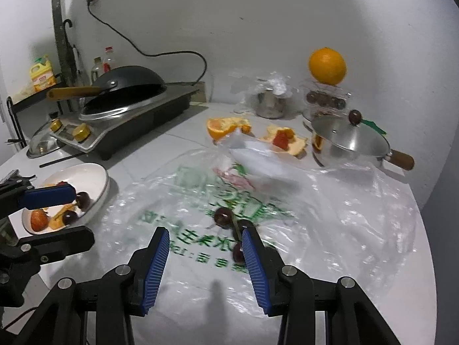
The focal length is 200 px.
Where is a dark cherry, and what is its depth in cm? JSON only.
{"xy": [69, 216], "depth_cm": 24.4}
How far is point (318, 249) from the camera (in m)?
0.182
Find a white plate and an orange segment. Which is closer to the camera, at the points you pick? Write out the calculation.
White plate: at (86, 177), depth ≈ 34.7 cm
Orange segment: at (218, 128), depth ≈ 40.0 cm
Comparison: 34.7 < 40.0
Closer: white plate
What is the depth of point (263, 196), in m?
0.263
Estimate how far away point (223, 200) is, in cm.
28.7
